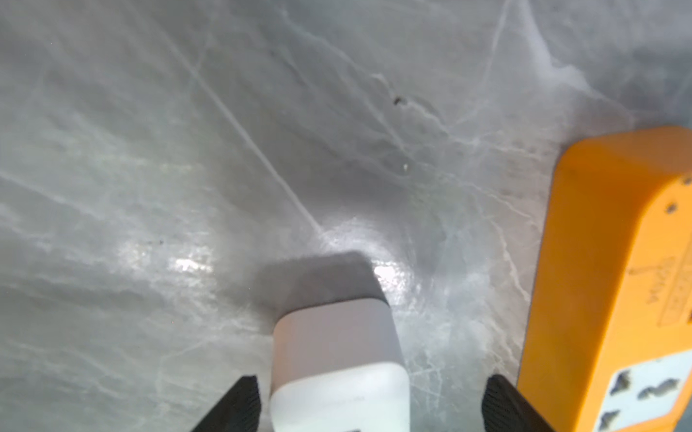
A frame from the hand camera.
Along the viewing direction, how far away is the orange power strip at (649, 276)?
81 mm.

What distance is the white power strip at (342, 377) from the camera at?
89 mm.

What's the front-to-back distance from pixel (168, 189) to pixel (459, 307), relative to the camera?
31 mm.

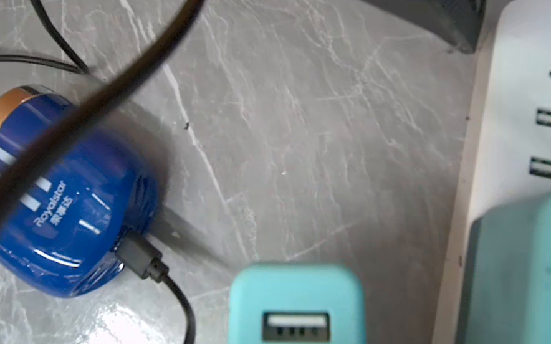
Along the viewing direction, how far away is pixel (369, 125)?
154 mm.

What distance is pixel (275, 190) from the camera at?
158 mm.

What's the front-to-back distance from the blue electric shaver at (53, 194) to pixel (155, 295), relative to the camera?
26 mm.

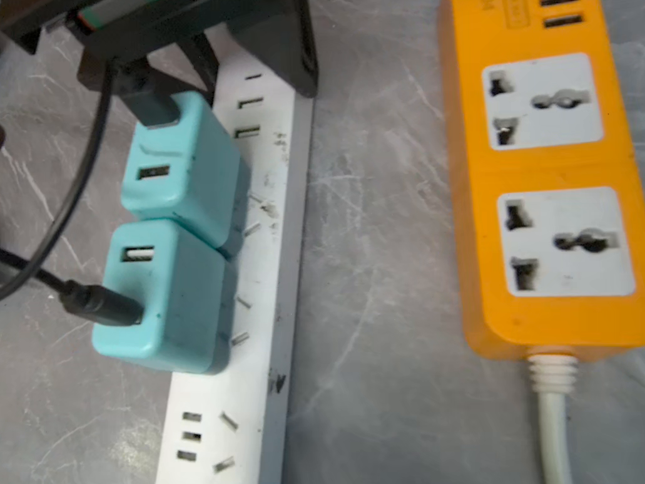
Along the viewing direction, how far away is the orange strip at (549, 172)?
160 mm.

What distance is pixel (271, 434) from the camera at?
145 mm.

